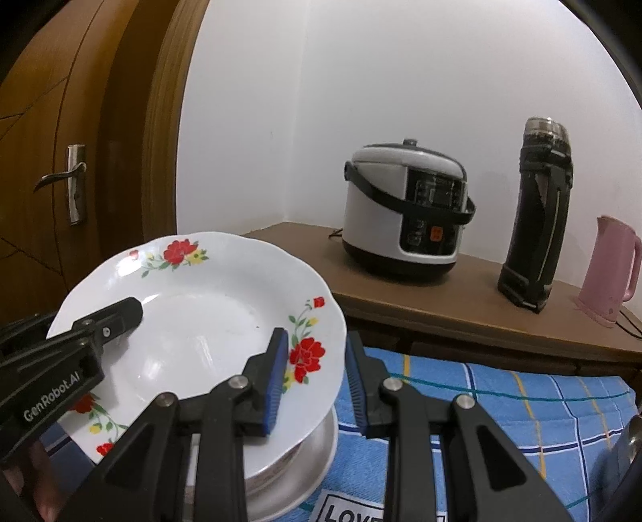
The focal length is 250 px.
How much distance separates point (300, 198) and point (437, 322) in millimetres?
542

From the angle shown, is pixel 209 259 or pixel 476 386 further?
pixel 476 386

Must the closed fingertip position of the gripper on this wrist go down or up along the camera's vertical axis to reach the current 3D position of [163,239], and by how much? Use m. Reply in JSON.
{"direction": "up", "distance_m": 0.065}

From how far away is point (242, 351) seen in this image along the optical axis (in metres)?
0.137

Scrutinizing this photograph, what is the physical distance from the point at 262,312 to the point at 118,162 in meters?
0.360

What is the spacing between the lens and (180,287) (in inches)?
6.27

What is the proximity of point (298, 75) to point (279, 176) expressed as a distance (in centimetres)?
33.5

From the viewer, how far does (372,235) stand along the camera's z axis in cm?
34.1

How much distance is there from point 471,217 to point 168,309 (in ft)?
1.312

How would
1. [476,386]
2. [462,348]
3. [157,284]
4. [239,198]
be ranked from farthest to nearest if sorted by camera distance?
[239,198], [462,348], [476,386], [157,284]

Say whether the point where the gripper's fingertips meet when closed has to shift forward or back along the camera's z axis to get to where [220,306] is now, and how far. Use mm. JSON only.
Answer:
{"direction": "forward", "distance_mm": 28}

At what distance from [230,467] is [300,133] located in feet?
2.417

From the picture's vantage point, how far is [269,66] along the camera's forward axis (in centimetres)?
42.1

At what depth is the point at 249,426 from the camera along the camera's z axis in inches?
2.61

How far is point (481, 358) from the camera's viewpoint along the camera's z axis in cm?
25.9

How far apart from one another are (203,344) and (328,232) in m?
0.518

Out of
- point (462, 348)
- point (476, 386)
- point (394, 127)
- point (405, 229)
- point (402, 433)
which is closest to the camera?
point (402, 433)

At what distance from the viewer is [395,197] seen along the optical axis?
29.9 cm

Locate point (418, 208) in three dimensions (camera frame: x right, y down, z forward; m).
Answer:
(0.139, -0.089, 0.297)

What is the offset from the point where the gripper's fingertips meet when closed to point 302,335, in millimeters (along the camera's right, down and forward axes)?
(-7, -4, 2)

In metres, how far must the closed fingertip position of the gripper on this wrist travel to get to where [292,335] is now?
0.015

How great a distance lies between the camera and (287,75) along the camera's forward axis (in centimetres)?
50.3

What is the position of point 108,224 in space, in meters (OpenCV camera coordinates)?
(-0.373, -0.093, 0.326)

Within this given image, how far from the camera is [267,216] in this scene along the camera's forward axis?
623 millimetres

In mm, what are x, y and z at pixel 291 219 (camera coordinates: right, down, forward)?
(-66, -166, 721)

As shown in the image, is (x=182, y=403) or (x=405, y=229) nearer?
(x=182, y=403)

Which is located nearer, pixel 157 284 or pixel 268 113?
pixel 157 284
